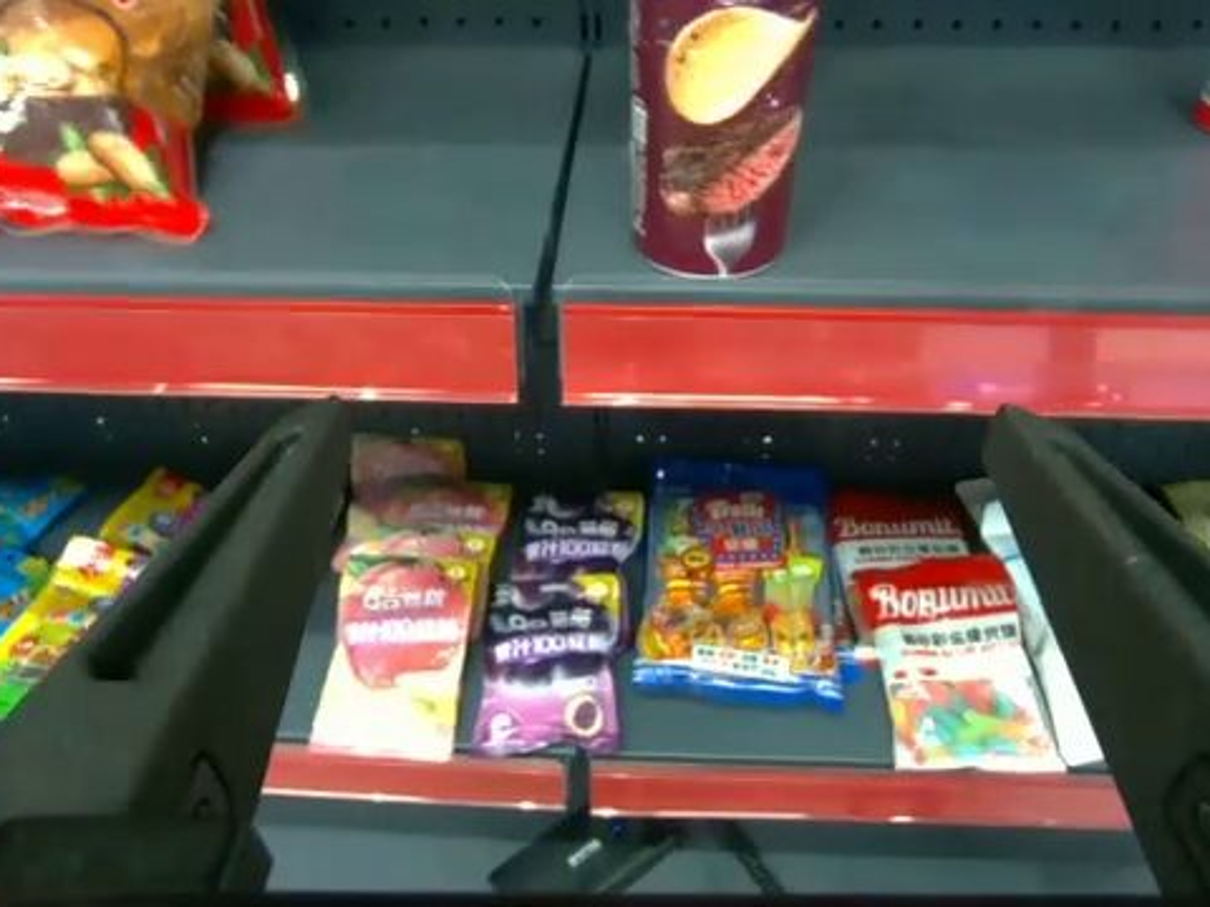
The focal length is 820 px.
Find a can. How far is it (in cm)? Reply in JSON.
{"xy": [722, 51], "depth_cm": 27.5}
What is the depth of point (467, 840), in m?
0.941
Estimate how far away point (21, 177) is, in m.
0.369
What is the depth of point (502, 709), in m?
0.639
